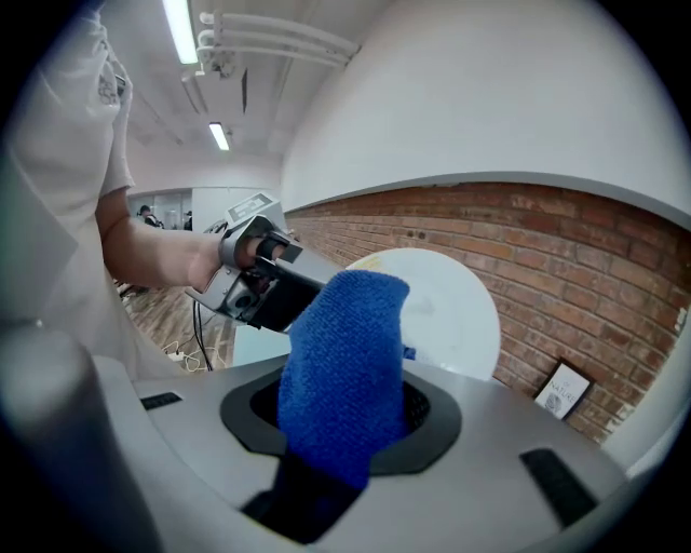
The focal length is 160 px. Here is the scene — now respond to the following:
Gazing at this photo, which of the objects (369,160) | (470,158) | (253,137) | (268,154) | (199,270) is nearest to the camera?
(199,270)

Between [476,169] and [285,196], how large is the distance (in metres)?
3.48

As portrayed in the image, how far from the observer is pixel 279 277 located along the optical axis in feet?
0.54

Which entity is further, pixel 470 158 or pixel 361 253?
pixel 361 253

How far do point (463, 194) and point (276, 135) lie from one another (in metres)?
3.91

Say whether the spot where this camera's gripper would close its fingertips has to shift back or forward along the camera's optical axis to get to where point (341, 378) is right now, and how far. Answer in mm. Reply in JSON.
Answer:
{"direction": "back", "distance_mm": 52}

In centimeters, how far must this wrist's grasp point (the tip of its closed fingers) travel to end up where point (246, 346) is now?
59.7

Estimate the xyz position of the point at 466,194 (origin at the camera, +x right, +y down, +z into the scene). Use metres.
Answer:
(0.452, -0.305, 0.510)

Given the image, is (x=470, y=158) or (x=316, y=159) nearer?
(x=470, y=158)

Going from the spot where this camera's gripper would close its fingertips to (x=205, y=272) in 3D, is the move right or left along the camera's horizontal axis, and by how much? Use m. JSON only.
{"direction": "left", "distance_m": 0.154}

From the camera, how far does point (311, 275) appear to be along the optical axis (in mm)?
147

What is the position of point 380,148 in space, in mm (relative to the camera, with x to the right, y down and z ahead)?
(164, -635, 699)

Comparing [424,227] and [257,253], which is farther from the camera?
[424,227]

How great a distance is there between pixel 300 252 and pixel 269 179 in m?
4.81

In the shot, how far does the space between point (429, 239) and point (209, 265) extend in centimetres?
76.0

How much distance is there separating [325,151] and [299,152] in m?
1.21

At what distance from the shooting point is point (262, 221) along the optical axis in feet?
0.53

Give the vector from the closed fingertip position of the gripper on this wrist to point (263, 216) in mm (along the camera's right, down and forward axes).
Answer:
(-83, -116, 53)

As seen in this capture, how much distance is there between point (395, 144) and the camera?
611 mm

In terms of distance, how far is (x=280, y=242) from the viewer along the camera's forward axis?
0.16 m

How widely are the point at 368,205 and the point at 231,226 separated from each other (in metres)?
1.01

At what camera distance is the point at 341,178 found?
1.06 meters

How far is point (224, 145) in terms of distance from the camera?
232.3 centimetres

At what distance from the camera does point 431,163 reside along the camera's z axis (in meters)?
0.49

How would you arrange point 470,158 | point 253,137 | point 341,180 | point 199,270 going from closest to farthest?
point 199,270 < point 470,158 < point 341,180 < point 253,137

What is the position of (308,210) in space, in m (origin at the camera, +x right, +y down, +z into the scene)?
(-0.567, -0.931, 2.231)

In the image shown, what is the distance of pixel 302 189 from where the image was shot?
77.21 inches
